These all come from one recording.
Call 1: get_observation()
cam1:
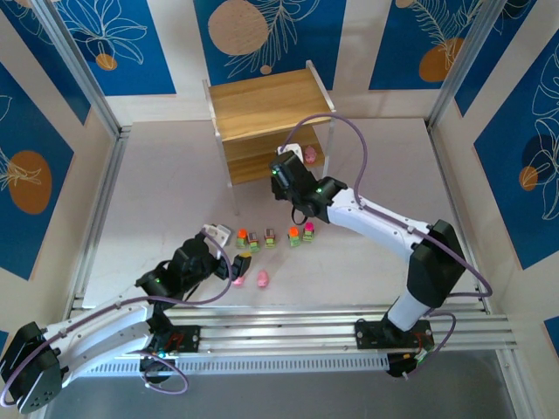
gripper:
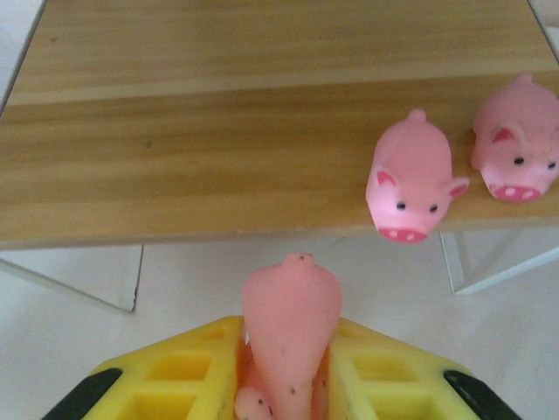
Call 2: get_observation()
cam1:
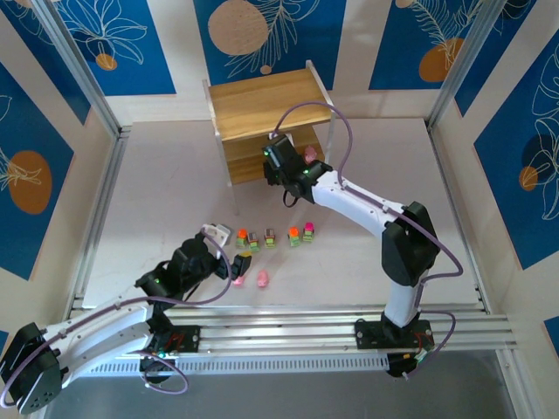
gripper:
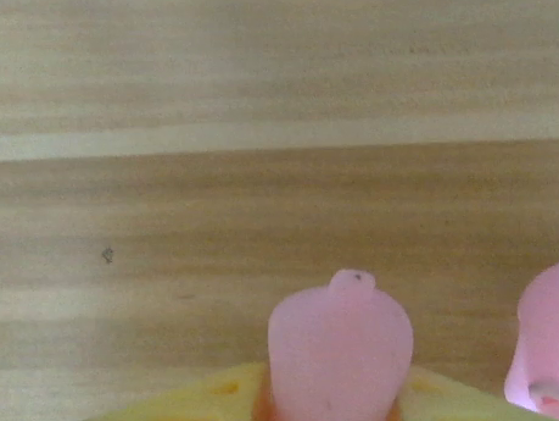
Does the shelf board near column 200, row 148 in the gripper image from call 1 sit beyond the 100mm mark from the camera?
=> Yes
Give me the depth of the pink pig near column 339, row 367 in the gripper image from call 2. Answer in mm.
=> About 75mm
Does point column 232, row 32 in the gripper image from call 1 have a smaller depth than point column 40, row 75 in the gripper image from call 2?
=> No
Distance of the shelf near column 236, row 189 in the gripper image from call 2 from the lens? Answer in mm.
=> About 137mm
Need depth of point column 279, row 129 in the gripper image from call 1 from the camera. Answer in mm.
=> About 164mm
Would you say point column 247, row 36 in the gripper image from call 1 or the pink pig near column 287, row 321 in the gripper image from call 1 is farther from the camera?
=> Point column 247, row 36 in the gripper image from call 1
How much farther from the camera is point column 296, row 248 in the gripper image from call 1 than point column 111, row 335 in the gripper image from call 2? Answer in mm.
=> 182mm
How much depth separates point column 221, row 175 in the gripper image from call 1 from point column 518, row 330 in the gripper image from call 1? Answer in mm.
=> About 113mm
